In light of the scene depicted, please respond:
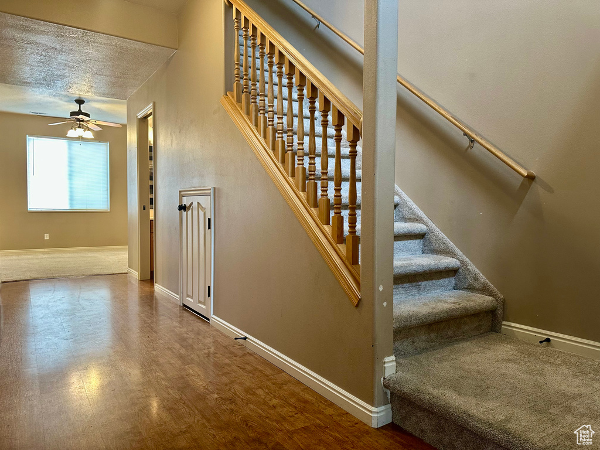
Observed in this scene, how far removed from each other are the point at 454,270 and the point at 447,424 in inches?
52.5

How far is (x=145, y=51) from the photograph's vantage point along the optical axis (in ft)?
14.3

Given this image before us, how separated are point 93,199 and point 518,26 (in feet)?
30.5

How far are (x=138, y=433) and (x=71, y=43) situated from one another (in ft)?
12.6

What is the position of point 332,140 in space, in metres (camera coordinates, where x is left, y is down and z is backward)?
(-0.29, -0.75, -3.77)

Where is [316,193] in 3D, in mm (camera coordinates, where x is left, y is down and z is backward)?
(-92, -183, -2412)

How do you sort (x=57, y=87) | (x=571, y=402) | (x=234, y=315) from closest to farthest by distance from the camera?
(x=571, y=402), (x=234, y=315), (x=57, y=87)

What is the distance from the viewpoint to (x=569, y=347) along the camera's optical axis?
2.31m

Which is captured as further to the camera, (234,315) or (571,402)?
(234,315)

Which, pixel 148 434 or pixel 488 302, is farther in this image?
pixel 488 302

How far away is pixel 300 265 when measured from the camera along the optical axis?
2428mm

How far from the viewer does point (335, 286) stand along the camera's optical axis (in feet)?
7.07

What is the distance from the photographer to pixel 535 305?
2.46m

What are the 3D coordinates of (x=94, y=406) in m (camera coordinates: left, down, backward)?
(1.01, 0.89, -2.08)

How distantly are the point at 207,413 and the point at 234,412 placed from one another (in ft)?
0.43

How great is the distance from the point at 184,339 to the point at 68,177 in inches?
303

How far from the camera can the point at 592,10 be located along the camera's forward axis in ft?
7.16

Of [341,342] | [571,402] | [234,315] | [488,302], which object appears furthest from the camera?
[234,315]

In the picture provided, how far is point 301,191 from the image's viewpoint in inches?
98.5

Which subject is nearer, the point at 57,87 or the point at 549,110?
the point at 549,110

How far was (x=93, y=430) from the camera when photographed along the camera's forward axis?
1850 millimetres

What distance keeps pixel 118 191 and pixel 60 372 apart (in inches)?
316

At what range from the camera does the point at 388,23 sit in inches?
74.9
